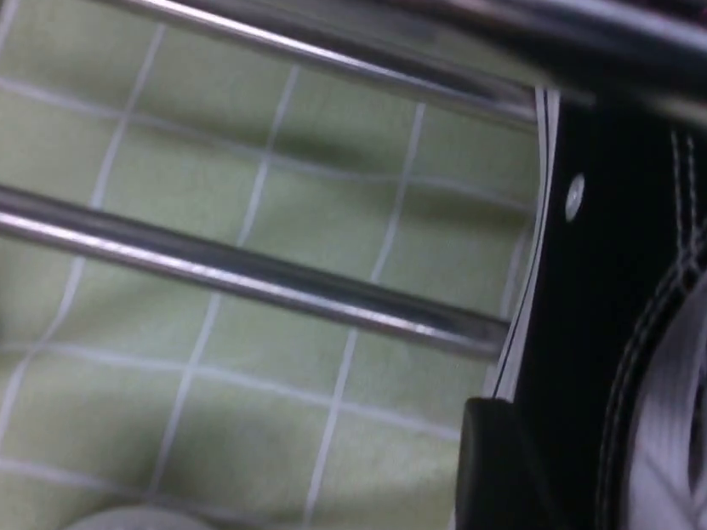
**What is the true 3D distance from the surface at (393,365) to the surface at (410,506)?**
1.8 inches

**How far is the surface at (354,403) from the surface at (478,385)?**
1.7 inches

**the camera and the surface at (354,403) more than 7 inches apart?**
yes

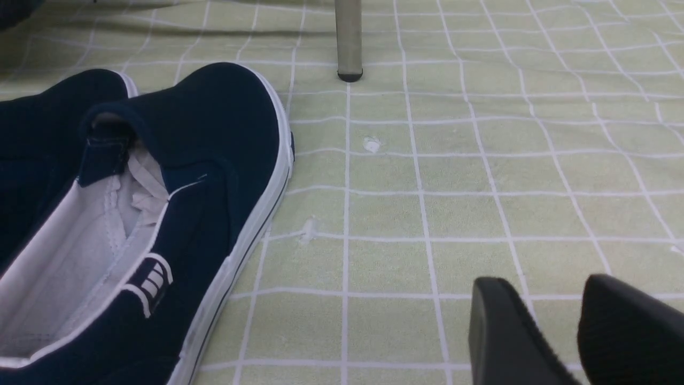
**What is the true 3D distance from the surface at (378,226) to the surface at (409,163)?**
2.5 inches

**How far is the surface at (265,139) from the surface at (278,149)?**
0.4 inches

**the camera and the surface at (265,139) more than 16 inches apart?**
no

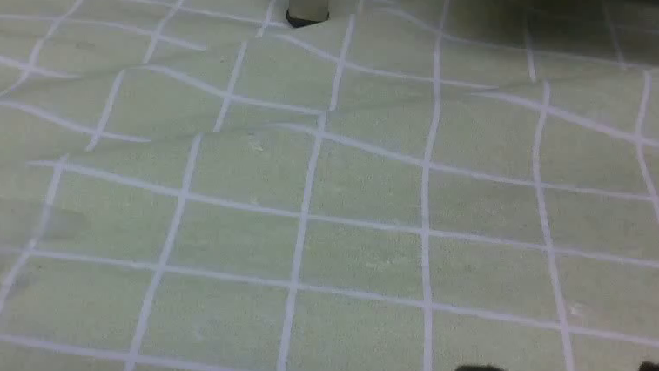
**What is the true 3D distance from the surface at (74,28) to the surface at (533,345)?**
10.4 inches

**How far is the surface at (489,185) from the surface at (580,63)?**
4.7 inches

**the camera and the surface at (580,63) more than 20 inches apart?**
no

